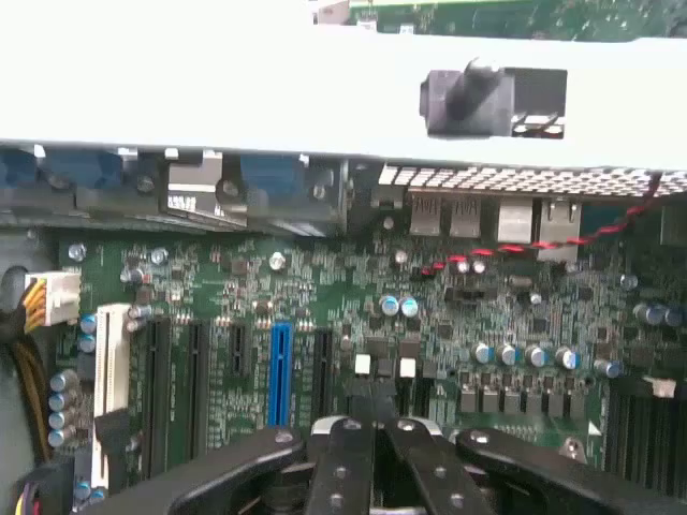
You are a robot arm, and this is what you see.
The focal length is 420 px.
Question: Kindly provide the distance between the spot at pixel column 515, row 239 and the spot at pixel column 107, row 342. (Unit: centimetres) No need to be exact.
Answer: Roughly 19 centimeters in a straight line.

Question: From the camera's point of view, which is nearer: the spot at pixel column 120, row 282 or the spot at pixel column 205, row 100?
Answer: The spot at pixel column 205, row 100 is in front.

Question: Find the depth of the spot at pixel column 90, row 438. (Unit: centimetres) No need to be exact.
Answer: I'd say 21 centimeters.

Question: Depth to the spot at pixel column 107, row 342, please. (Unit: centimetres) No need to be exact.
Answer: That's 20 centimeters.

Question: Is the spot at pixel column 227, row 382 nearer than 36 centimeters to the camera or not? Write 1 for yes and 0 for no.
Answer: 1

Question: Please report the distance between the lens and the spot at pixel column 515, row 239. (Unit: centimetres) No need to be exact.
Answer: About 18 centimeters.

